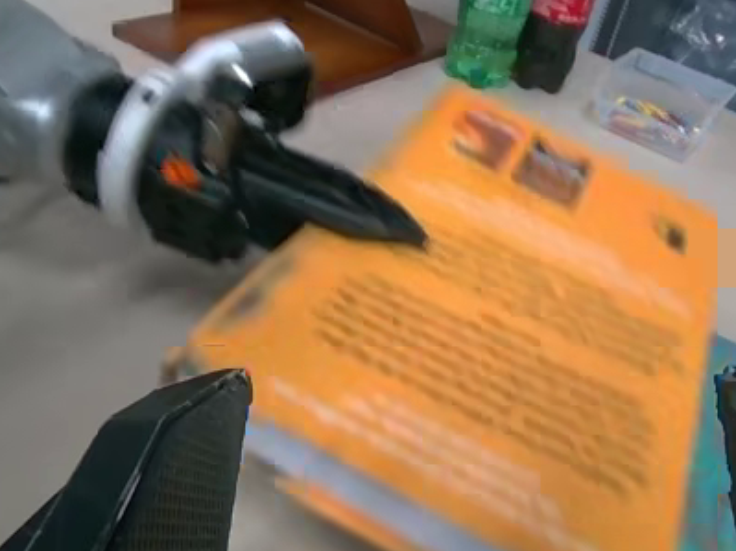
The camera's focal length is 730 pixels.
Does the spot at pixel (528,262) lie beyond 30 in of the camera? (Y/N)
N

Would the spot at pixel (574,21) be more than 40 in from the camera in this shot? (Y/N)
N

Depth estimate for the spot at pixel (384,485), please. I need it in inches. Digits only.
8.4

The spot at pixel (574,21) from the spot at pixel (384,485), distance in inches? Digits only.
21.1

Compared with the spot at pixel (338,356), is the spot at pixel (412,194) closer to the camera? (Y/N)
N

